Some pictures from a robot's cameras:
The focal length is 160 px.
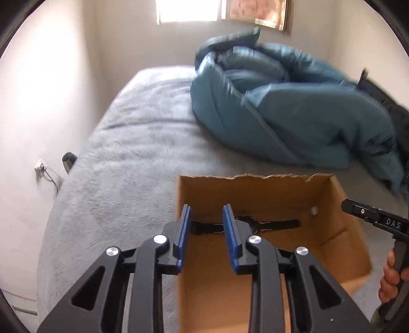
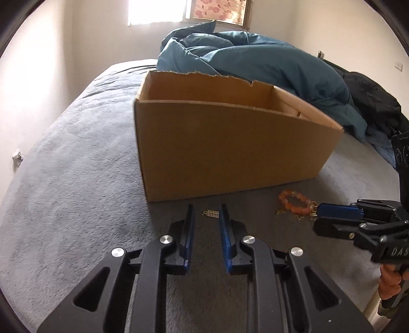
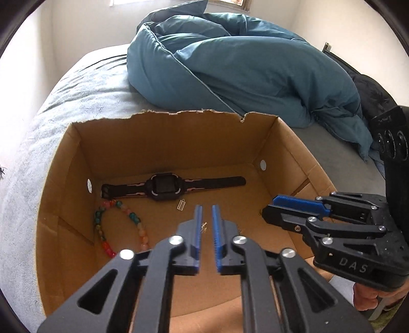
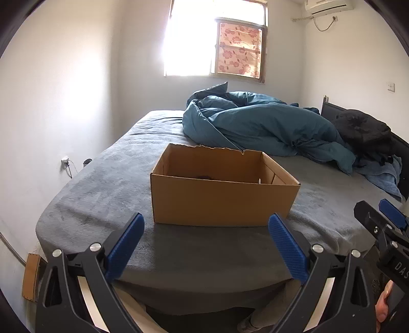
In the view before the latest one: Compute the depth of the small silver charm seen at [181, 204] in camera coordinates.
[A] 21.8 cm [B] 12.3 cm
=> [A]
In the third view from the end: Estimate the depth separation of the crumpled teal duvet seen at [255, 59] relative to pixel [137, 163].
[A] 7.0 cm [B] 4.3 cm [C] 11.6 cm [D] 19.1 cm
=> [D]
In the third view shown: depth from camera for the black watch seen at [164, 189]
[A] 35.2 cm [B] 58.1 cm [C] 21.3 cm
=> [C]
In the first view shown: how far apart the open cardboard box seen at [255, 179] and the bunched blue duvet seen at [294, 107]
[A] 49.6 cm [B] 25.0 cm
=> [B]
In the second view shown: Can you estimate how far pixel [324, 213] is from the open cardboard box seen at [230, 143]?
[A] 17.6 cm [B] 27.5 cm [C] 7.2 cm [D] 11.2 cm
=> [D]
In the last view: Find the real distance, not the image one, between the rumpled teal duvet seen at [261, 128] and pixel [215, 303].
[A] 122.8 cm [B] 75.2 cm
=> [B]
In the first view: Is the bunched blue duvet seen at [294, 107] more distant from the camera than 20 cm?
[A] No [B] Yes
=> [B]
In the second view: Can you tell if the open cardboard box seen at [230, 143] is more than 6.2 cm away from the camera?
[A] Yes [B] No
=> [A]
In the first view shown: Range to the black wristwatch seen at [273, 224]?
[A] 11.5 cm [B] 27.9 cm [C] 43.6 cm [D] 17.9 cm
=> [B]
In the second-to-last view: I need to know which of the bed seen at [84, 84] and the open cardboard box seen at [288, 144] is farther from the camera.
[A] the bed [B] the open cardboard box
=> [A]
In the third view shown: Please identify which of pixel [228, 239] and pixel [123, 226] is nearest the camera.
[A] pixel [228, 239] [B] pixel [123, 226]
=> [A]
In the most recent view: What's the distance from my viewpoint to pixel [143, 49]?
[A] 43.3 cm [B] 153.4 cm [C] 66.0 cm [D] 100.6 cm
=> [B]
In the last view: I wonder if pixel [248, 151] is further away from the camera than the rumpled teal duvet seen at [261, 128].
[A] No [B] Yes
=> [A]
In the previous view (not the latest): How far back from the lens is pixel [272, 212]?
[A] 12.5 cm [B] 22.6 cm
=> [A]
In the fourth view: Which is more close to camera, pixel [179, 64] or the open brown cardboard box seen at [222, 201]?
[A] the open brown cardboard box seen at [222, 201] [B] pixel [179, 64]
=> [A]
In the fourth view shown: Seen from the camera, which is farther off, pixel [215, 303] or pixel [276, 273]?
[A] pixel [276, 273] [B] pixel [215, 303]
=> [A]
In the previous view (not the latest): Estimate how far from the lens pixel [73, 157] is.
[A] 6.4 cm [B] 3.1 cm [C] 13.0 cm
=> [C]
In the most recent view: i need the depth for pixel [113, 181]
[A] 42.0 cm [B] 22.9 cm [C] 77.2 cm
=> [A]
